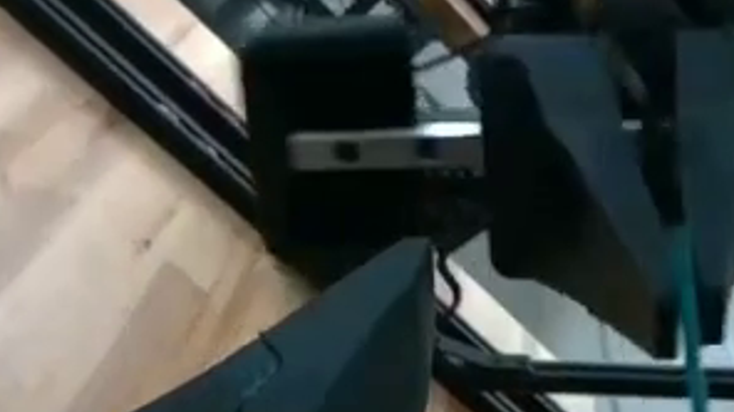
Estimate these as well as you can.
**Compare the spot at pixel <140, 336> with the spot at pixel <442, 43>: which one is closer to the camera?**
spot at pixel <140, 336>

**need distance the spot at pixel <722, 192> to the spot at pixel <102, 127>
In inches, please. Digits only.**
19.6

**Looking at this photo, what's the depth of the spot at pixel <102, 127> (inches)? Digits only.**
22.6

